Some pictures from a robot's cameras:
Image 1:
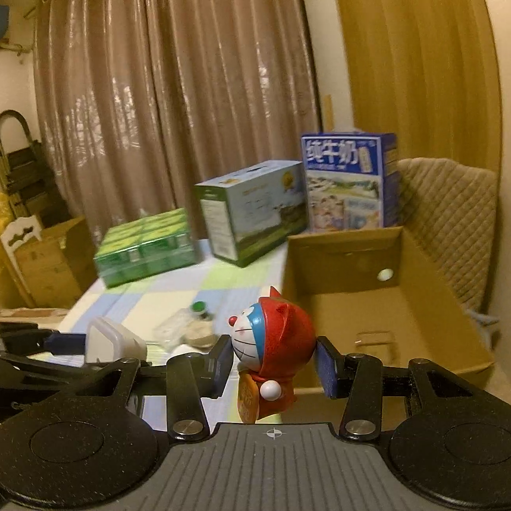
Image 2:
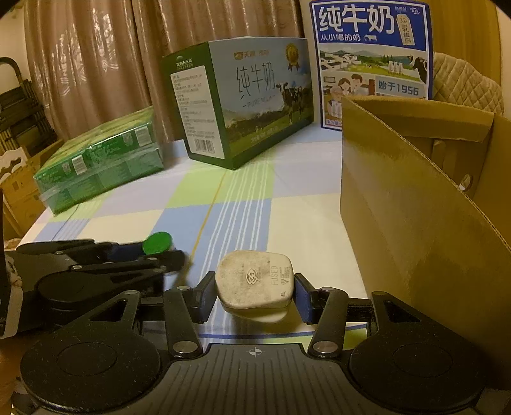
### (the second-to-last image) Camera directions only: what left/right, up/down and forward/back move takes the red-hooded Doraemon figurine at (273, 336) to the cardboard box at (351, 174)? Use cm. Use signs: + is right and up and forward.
[18.2, 25.6, 52.7]

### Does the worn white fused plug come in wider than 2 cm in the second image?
yes

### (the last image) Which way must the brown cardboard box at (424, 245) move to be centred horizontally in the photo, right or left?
left

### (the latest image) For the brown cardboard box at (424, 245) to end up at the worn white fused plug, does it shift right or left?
left

